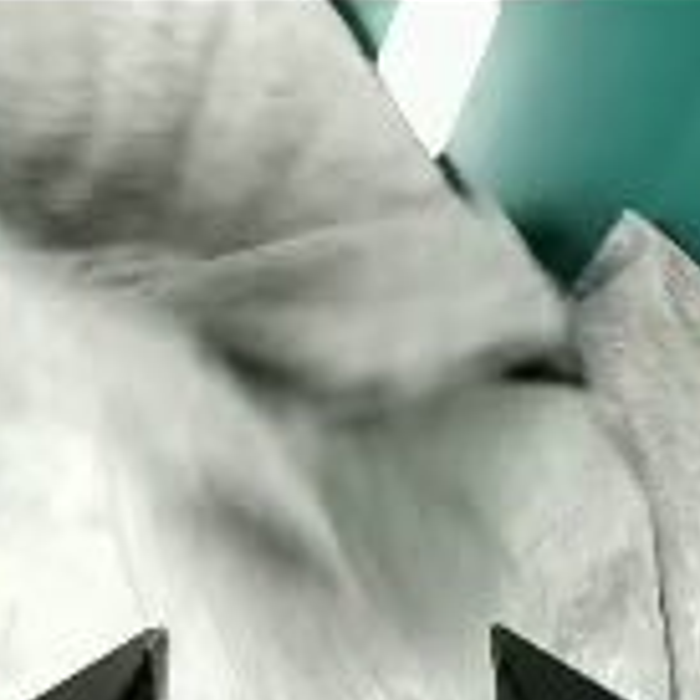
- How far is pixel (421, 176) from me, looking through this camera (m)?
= 0.284
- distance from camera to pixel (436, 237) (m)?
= 0.276
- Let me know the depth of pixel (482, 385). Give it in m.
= 0.271
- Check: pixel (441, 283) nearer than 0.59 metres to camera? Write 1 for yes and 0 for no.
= 1
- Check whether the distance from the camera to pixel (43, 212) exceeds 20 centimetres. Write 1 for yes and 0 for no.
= 1
